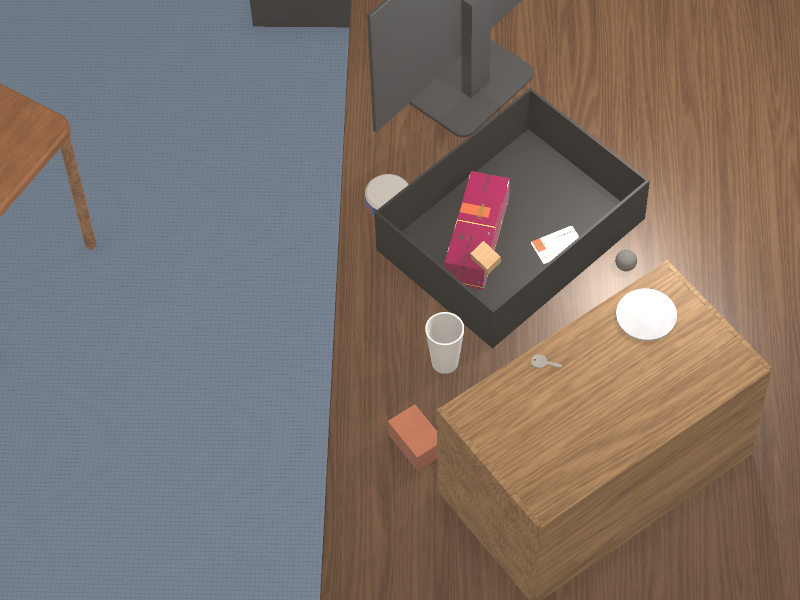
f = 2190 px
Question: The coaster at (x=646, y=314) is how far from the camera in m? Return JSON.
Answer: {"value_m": 3.60}

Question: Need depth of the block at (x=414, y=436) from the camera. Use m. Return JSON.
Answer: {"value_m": 3.75}

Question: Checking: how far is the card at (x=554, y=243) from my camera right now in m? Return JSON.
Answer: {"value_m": 4.02}

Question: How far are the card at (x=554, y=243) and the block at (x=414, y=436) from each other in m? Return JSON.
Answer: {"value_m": 0.50}

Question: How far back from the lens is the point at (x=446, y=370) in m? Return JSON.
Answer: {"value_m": 3.87}

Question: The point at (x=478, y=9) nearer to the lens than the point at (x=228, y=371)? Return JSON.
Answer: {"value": true}

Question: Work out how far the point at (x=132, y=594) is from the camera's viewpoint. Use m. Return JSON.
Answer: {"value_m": 4.69}

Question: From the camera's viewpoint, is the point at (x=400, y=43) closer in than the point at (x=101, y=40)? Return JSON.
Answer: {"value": true}

